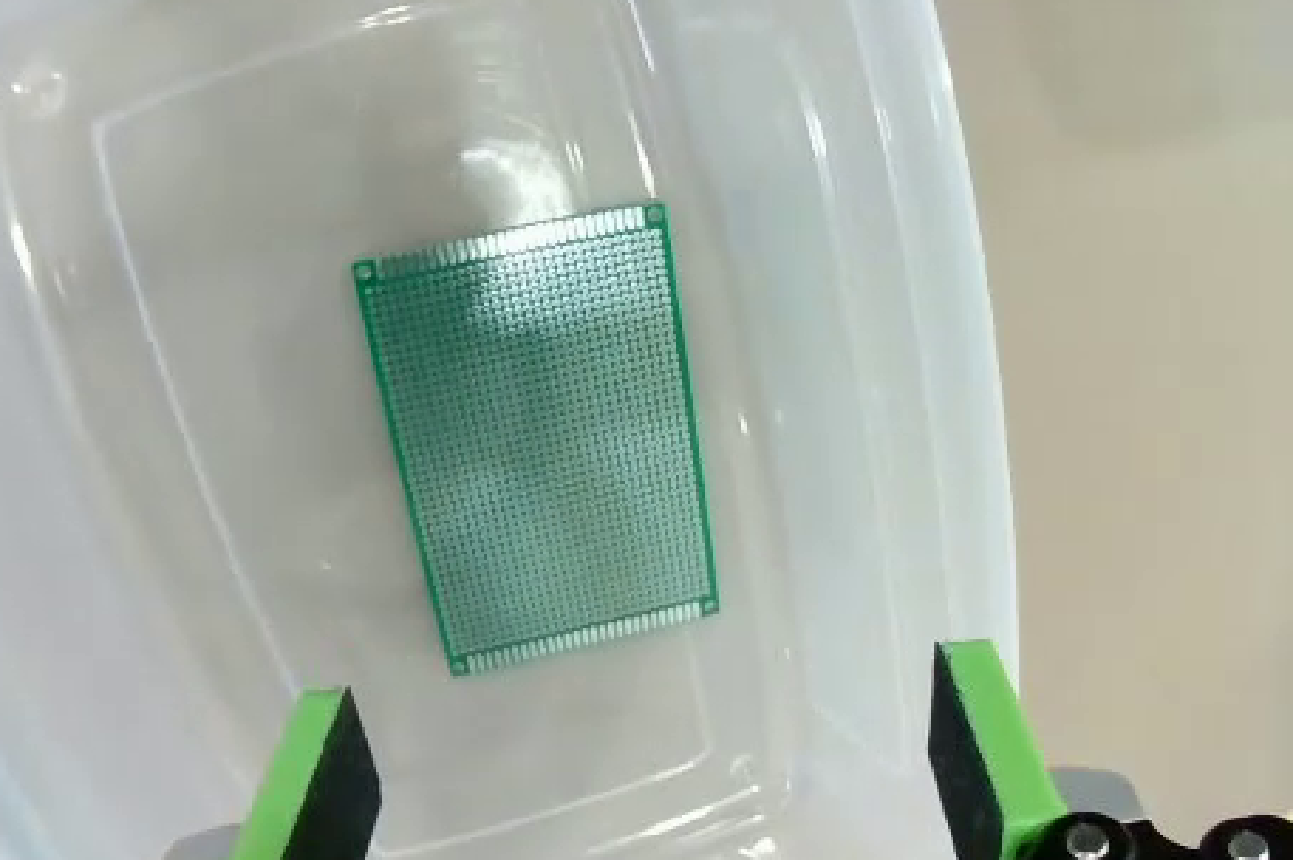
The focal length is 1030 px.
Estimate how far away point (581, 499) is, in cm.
28.1
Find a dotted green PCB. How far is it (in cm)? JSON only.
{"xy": [536, 442], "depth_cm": 27.4}
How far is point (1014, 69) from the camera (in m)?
0.270
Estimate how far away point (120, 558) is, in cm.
26.4
